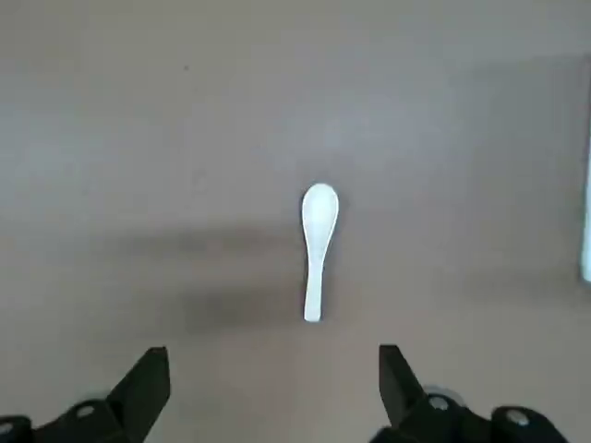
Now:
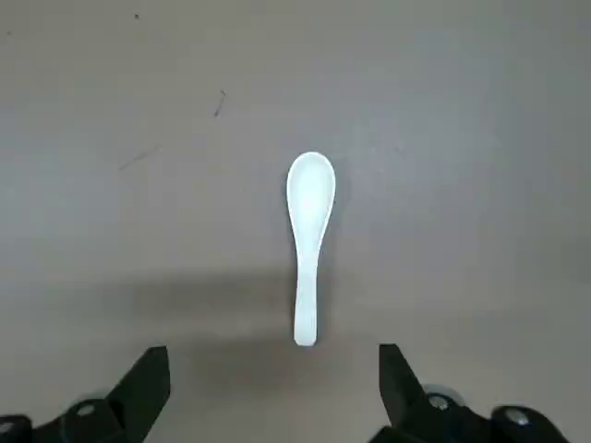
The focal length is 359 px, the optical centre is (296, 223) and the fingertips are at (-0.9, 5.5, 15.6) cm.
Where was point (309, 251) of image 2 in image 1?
[317, 258]
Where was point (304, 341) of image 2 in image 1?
[311, 317]
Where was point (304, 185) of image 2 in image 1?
[315, 209]
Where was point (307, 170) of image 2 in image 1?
[318, 197]
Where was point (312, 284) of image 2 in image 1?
[318, 282]
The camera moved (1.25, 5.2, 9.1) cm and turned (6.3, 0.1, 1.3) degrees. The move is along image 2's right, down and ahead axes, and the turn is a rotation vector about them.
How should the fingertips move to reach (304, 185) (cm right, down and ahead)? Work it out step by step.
Match in image 1: (315, 209)
Lens distortion: small
Without the rotation = (315, 209) rotated by (-6.3, -0.1, -1.3) degrees = (315, 248)
Parallax in y = 248 − 185 = 63 px
Pixels from centre = 248 − 223 = 25 px
Depth = (focal length × move down − pixels from centre × move ahead) ÷ parallax = (359 × 5.2 − 25 × 9.1) ÷ 63 = (1866.8 − 227.5) ÷ 63 = 1639.3 ÷ 63 = 26.0 cm
Right of the camera = (x − centre x) × depth ÷ focal length = (304 − 296) × 26.0 ÷ 359 = 0.6 cm
Down from the camera = (y − centre y) × depth ÷ focal length = (185 − 223) × 26.0 ÷ 359 = -2.8 cm
Offset = (right, down, depth) − fingertips = (0.6, -2.8, 26.0) − (-0.9, 5.5, 15.6) = (1.5, -8.3, 10.4) cm
Would closing now pinch that exact spot? no
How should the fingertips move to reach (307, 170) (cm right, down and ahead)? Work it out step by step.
Match in image 1: (318, 197)
Lens distortion: small
Without the rotation = (318, 197) rotated by (-6.3, -0.1, -1.3) degrees = (317, 236)
Parallax in y = 236 − 170 = 66 px
Pixels from centre = 236 − 223 = 13 px
Depth = (focal length × move down − pixels from centre × move ahead) ÷ parallax = (359 × 5.2 − 13 × 9.1) ÷ 66 = (1866.8 − 118.3) ÷ 66 = 1748.5 ÷ 66 = 26.5 cm
Right of the camera = (x − centre x) × depth ÷ focal length = (307 − 296) × 26.5 ÷ 359 = 0.8 cm
Down from the camera = (y − centre y) × depth ÷ focal length = (170 − 223) × 26.5 ÷ 359 = -3.9 cm
Offset = (right, down, depth) − fingertips = (0.8, -3.9, 26.5) − (-0.9, 5.5, 15.6) = (1.7, -9.4, 10.9) cm
Would closing now pinch that exact spot? no
